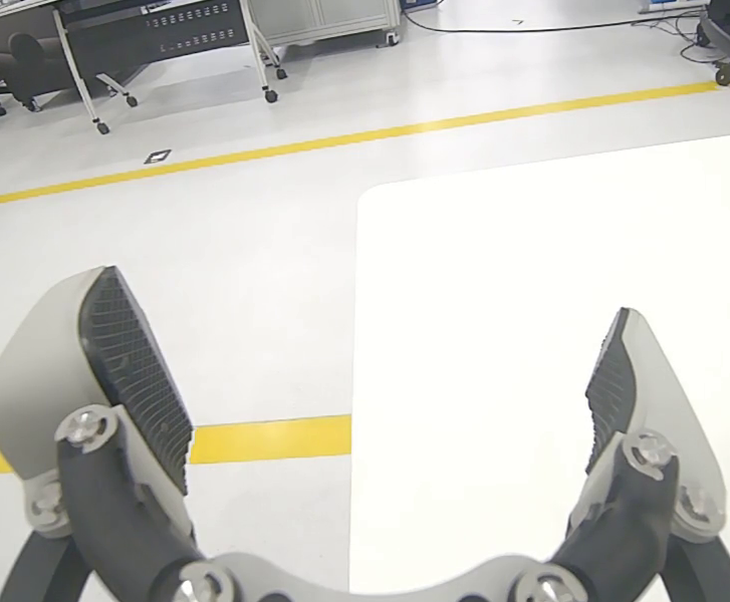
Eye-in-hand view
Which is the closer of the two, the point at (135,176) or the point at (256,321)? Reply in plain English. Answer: The point at (256,321) is nearer.
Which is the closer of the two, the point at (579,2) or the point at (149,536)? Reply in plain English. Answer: The point at (149,536) is nearer.
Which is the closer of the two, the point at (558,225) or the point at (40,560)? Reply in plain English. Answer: The point at (40,560) is nearer.
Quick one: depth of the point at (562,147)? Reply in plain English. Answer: Roughly 1.74 m from the viewpoint.
